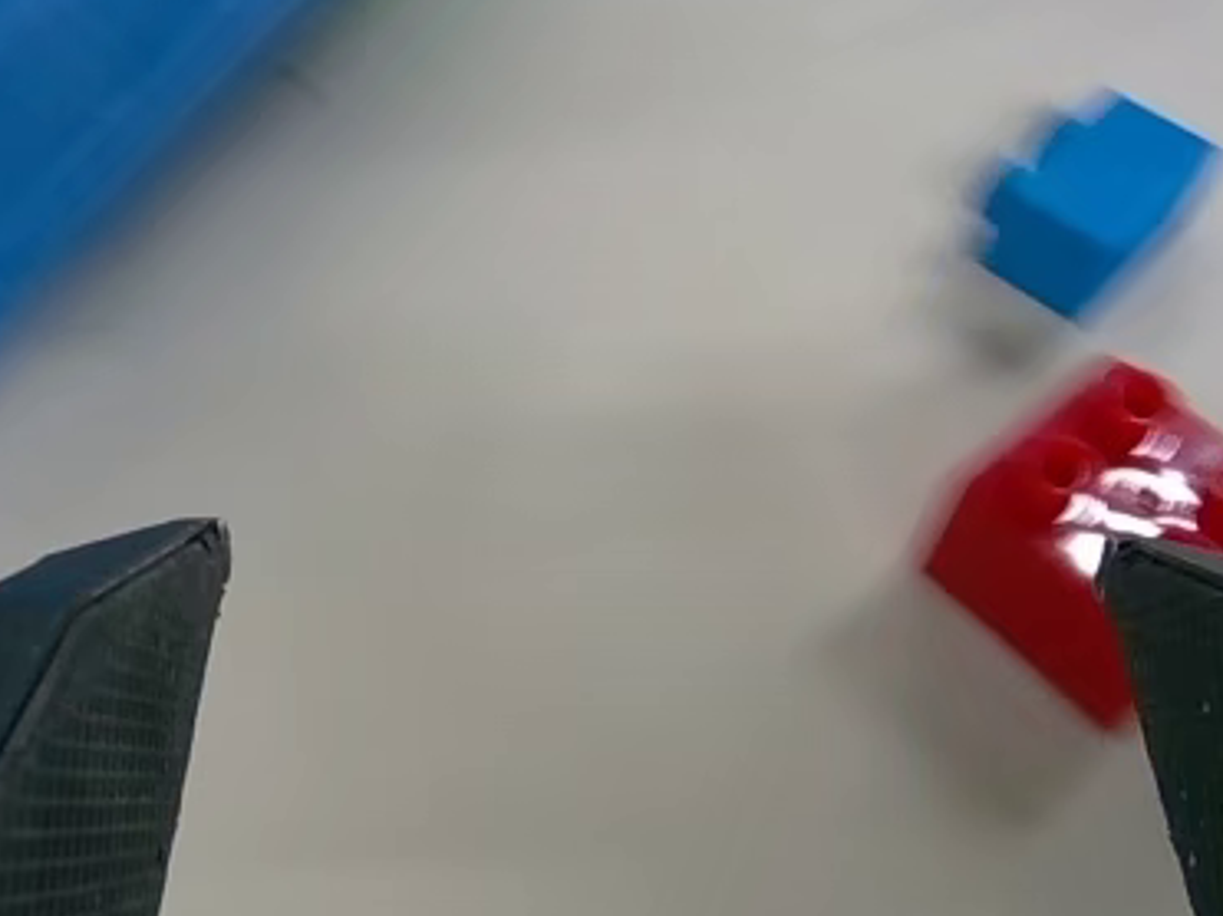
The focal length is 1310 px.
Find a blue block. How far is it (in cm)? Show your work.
Position in the image: (1115, 172)
Edge pixels: (1006, 278), (1165, 120)
Size in pixels = sqrt((1165 - 1006)^2 + (278 - 120)^2) = 224 px
True size ≈ 3.5 cm
Distance from the camera = focal length * true size / size in pixels = 1310 * 3.5 / 224 = 20.5 cm
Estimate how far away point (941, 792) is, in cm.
14.8
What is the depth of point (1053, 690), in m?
0.16
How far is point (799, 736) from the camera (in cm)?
15.2
